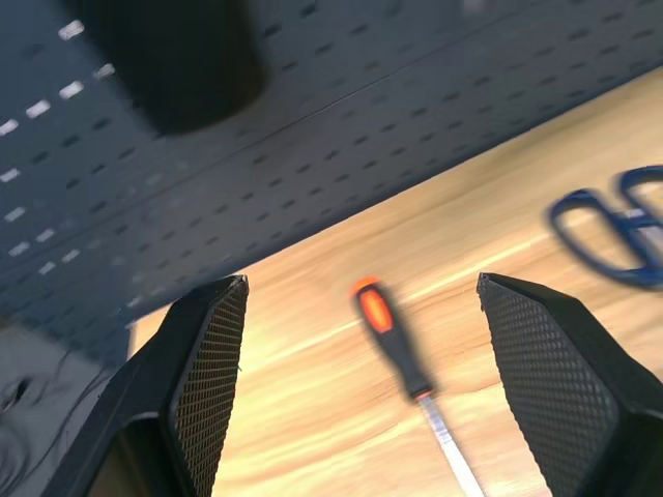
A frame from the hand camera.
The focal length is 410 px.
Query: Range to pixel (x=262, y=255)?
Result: 39.2 cm.
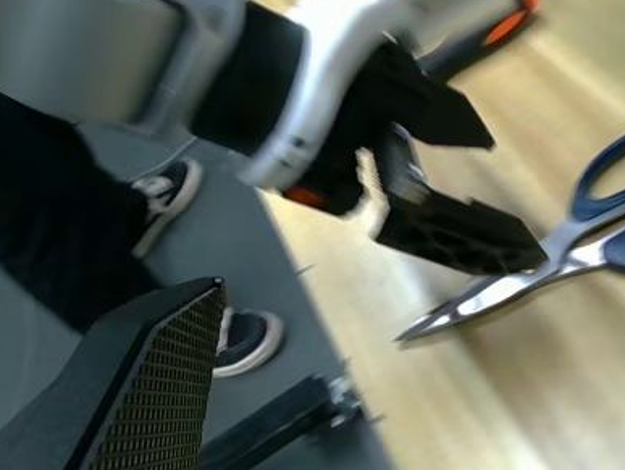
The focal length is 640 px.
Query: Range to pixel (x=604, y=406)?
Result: 24.2 cm.
